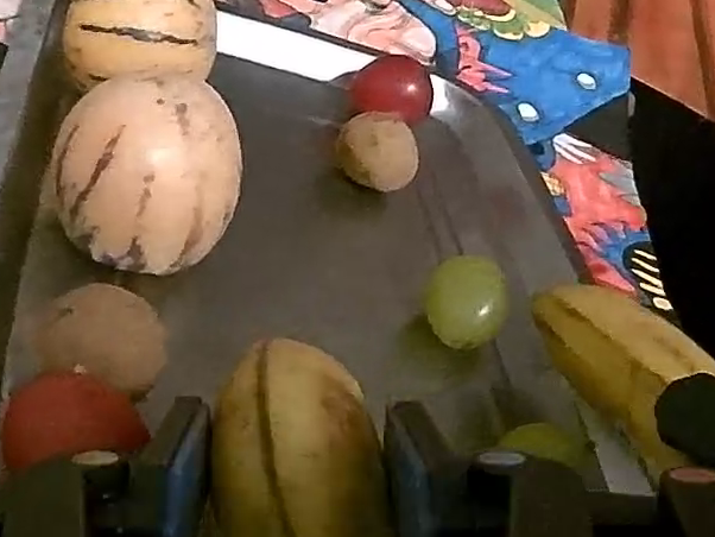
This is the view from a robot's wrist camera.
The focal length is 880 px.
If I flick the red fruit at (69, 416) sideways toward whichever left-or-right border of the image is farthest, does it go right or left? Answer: Right.
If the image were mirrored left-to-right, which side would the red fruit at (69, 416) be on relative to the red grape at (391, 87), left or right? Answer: Right.
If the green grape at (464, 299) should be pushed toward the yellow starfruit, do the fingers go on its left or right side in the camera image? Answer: Right.
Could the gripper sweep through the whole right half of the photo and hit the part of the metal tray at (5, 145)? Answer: No.
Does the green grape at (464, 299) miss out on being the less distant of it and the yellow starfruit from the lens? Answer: Yes.
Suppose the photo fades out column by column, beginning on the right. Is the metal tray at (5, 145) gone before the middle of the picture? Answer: No.
